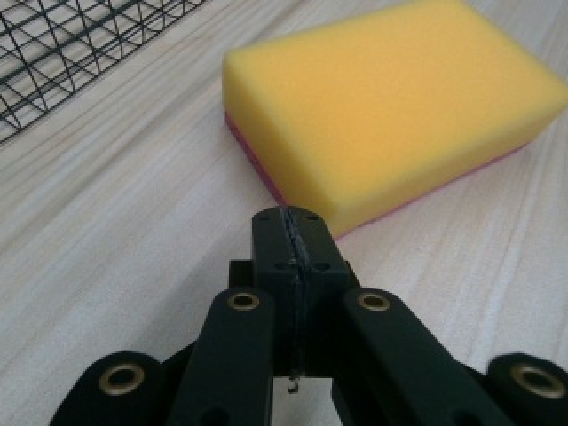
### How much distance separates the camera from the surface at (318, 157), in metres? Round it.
Its depth is about 0.12 metres.

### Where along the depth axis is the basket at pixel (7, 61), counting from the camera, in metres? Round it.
Around 0.15 metres.

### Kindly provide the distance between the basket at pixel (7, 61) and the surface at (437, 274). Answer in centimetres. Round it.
Roughly 19 centimetres in a straight line.

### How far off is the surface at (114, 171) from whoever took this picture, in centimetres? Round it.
The surface at (114, 171) sits about 14 centimetres away.

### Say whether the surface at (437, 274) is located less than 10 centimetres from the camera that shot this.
No

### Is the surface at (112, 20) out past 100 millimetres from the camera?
Yes

